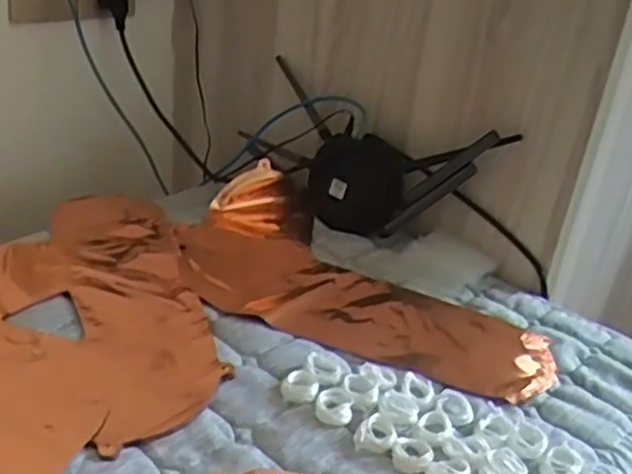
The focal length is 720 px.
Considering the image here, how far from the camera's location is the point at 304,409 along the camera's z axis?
0.553 metres

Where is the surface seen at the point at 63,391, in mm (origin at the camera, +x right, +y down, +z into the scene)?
(-192, 118, 543)

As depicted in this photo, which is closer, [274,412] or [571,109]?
[274,412]

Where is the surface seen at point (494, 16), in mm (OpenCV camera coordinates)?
(172, -213, 693)

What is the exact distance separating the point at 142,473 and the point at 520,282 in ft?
1.462

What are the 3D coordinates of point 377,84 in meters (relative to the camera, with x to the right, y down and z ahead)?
(0.069, -0.172, 0.806)

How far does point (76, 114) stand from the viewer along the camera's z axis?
852mm

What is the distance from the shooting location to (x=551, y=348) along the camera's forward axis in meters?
0.655

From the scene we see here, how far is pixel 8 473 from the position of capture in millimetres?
472

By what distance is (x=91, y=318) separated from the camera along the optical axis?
0.621 meters

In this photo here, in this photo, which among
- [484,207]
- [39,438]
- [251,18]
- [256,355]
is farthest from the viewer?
[251,18]

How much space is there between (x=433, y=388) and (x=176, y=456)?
0.703 feet

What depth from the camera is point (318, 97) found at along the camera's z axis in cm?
85.7

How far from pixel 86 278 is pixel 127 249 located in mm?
63

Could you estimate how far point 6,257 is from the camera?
0.684 meters

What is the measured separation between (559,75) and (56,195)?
1.890ft

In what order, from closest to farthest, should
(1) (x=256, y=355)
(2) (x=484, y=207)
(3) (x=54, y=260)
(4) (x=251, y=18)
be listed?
(1) (x=256, y=355) → (3) (x=54, y=260) → (2) (x=484, y=207) → (4) (x=251, y=18)

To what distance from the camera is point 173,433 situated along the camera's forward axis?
51.6cm

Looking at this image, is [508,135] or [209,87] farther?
[209,87]

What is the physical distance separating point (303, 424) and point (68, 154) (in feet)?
1.610

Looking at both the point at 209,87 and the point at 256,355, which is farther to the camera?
the point at 209,87

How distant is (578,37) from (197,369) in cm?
44.3

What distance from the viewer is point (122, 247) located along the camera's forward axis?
725mm
